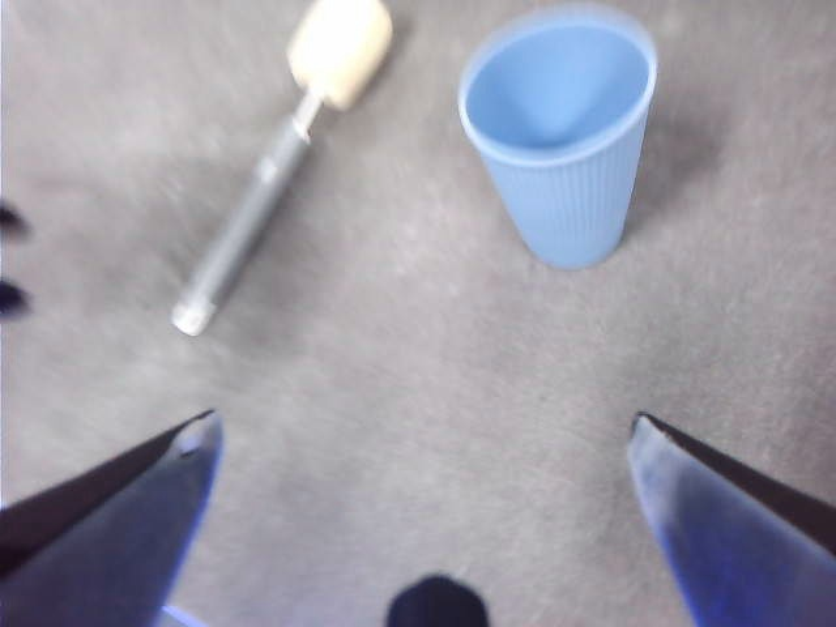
**I need the offset from my fingertips to the blue cup located at [555, 92] along my own left/right, up/down and forward/back axes.
(A) 6.4 cm left; 6.8 cm up; 19.7 cm forward (B) 6.4 cm right; 6.8 cm down; 19.7 cm forward (C) 6.4 cm left; 6.8 cm down; 19.7 cm forward (D) 6.4 cm right; 6.8 cm up; 19.7 cm forward**
D

**how far is the hand from the brush handle located at [213, 277] at the finger tips
(A) 20.8 cm (B) 29.8 cm**
B

